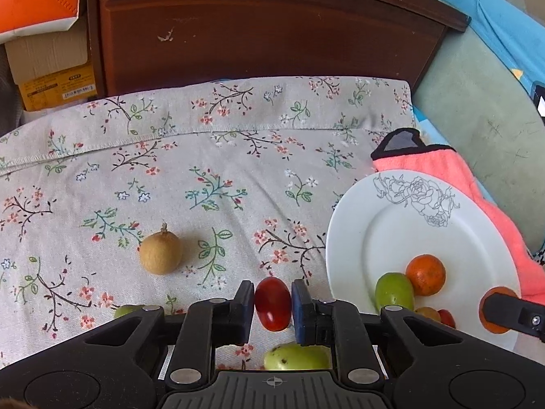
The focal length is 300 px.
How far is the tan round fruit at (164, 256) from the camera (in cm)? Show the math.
Actual size ≈ 2.7 cm
Edge pixels: (148, 235), (175, 270)
Size in pixels = √((175 - 148)² + (270 - 235)²) = 44 px
Depth = focal length × actual size / size in pixels = 300 × 2.7 / 44 = 18.4 cm
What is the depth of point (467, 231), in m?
0.254
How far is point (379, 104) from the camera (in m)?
0.362
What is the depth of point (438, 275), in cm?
19.5
